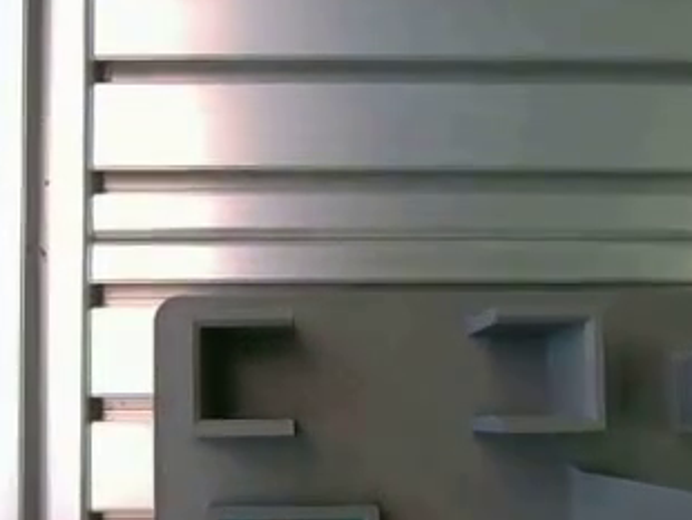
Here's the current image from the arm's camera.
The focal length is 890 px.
### I'd like the distance from the camera to pixel 434,434. Measure in centimetres.
approx. 30.0 cm

### Need depth of pixel 487,422 from the camera. Measure in centimetres.
approx. 27.4 cm

### Tell me the distance from the viewpoint to pixel 686,56. Measure in centimetres.
approx. 33.4 cm

### Report the depth value at pixel 159,478. Measure in centimetres.
approx. 29.2 cm

